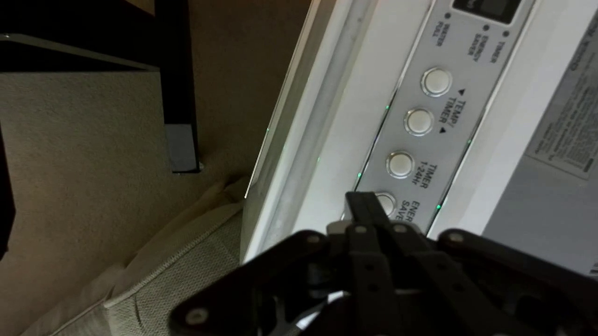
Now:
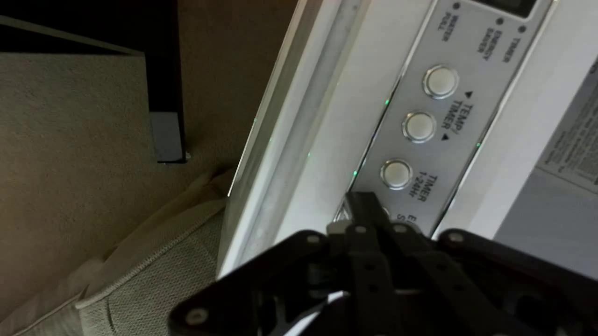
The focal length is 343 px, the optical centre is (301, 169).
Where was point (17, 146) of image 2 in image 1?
[39, 161]
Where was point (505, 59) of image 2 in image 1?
[492, 60]
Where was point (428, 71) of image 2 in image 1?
[425, 72]
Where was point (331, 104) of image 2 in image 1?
[340, 105]
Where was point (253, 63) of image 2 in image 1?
[263, 75]
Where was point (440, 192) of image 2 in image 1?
[440, 179]
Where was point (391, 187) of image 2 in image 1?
[396, 176]
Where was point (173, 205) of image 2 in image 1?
[189, 213]
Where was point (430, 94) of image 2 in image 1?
[428, 93]
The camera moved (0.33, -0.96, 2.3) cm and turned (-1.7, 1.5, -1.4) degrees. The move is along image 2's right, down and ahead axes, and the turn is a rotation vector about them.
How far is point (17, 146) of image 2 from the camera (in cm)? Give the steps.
In image 1: (39, 161)
Lens distortion: small
Without the rotation = (39, 161) rotated by (1.7, -1.5, 1.4) degrees = (25, 144)
Shift in x = 25 - 17 = 8 px, too small to triangulate
Estimated depth ≈ 103.0 cm
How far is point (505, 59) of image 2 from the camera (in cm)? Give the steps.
In image 1: (492, 60)
Lens distortion: small
Without the rotation = (492, 60) rotated by (1.7, -1.5, 1.4) degrees = (485, 55)
Shift in x = 485 - 505 = -20 px
Pixels from centre = 485 - 301 = 184 px
Depth = (focal length × move right - pixels from centre × move ahead) / shift = (343 × 0.33 - 184 × 2.3) / (-20) = (113.19 - 423.2) / (-20) = -310.01 / (-20) = 15.5 cm
